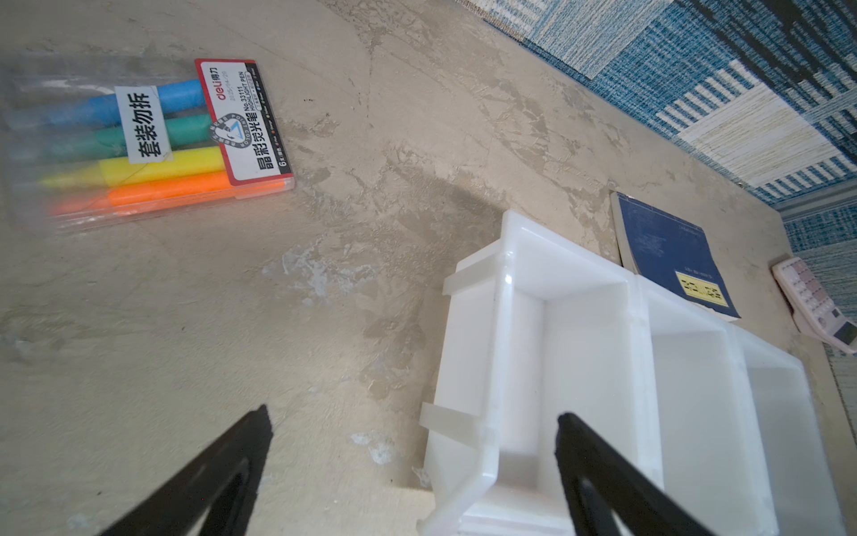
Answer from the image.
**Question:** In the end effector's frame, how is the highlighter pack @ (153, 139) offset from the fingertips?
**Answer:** left by 15.5 centimetres, up by 6.7 centimetres and forward by 13.3 centimetres

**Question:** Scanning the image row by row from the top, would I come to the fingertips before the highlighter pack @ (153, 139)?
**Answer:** no

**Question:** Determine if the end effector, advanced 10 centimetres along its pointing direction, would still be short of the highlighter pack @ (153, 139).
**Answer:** yes

